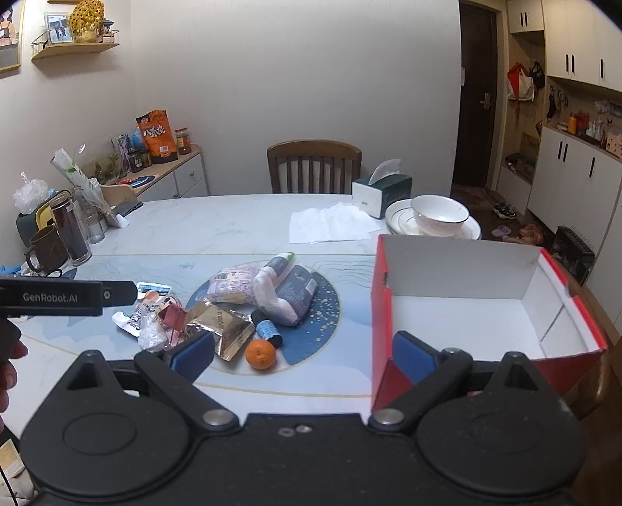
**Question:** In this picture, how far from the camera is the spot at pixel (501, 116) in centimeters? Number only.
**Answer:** 221.7

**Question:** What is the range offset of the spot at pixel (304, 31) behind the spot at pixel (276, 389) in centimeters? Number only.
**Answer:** 66.1

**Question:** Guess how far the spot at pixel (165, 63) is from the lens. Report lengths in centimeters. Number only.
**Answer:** 107.4

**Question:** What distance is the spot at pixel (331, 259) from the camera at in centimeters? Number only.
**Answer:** 53.6

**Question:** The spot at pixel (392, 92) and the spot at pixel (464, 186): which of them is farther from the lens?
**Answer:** spot at pixel (464, 186)

